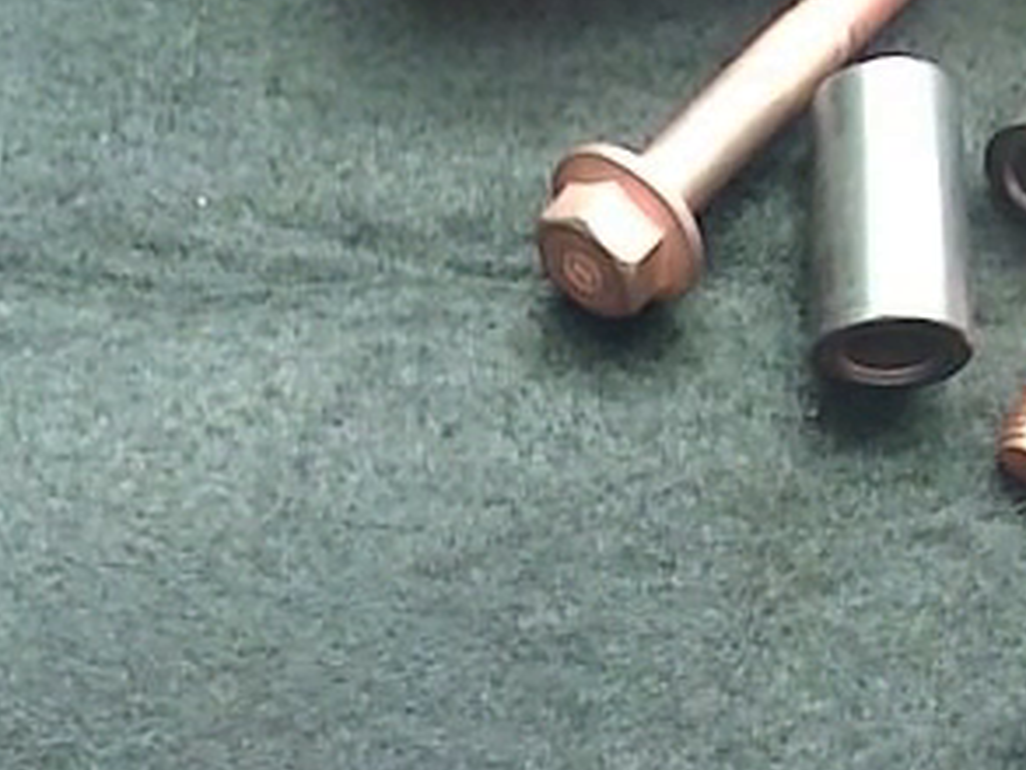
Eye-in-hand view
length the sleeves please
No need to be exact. About 4 cm.
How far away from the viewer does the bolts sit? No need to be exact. About 18 cm.
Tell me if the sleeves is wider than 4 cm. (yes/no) No.
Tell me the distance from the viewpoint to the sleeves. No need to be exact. About 17 cm.
